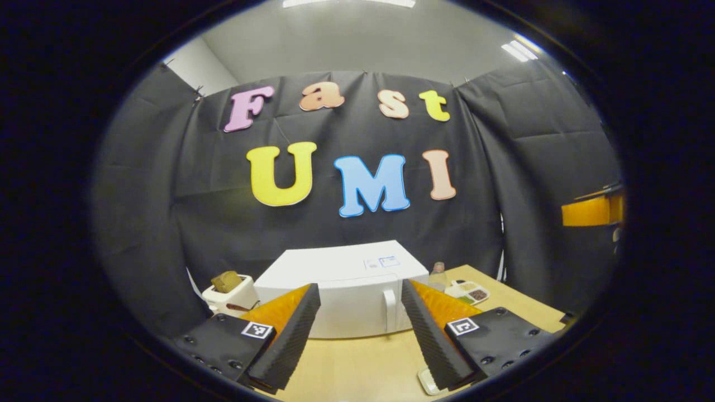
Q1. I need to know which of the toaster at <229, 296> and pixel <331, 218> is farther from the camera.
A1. Pixel <331, 218> is farther.

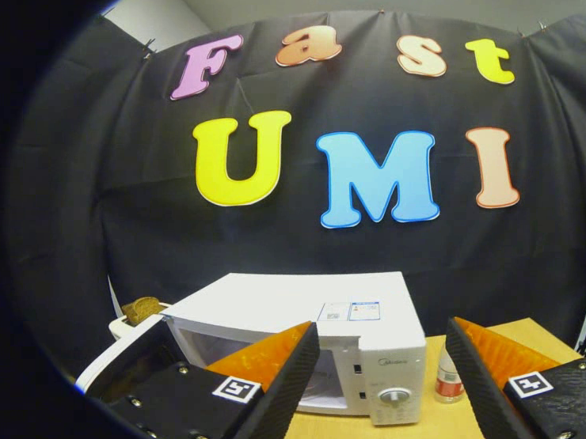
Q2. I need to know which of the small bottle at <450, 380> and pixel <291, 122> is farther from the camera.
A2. Pixel <291, 122> is farther.

